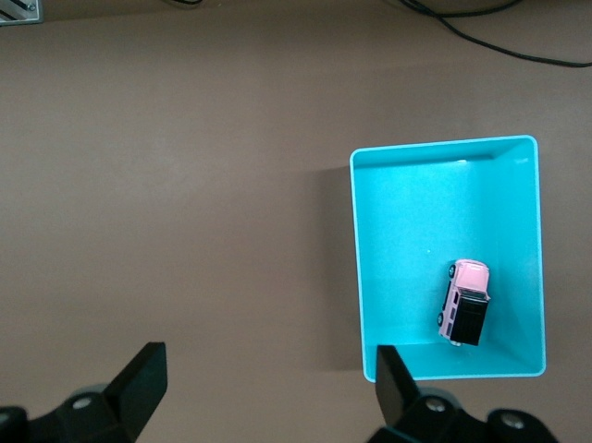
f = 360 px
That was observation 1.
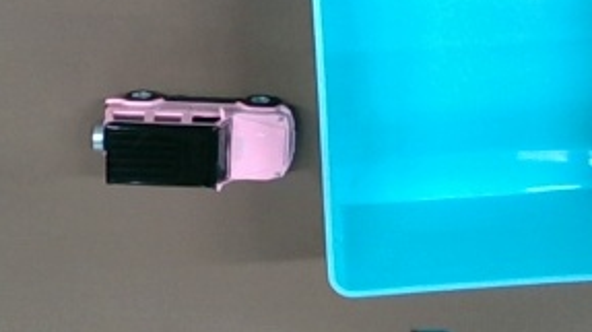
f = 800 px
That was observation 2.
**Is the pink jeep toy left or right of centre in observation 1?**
right

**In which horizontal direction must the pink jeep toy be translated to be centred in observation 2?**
right

